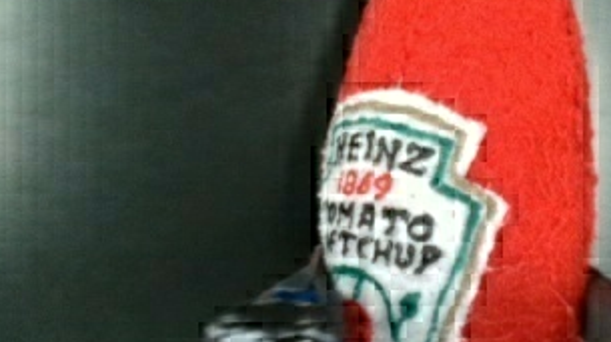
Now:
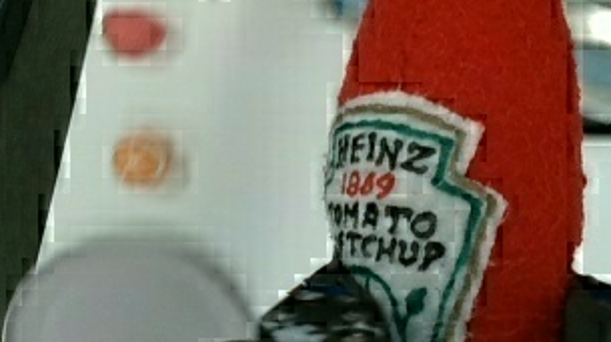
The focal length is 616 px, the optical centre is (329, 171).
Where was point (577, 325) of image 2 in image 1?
on the gripper
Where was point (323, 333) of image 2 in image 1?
on the gripper
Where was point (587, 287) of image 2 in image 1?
on the gripper
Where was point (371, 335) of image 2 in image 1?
on the gripper
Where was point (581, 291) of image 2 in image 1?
on the gripper
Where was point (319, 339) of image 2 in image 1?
on the gripper
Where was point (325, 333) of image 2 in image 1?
on the gripper
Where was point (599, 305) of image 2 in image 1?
on the gripper
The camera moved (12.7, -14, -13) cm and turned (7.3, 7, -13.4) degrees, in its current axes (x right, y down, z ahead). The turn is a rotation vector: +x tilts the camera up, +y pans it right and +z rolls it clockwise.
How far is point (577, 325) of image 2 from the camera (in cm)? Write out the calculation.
Match in image 1: it moves with the camera, so can't triangulate
Depth by eye: about 14.3 cm
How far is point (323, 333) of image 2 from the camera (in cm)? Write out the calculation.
Match in image 1: it moves with the camera, so can't triangulate
Depth by eye: about 11.5 cm
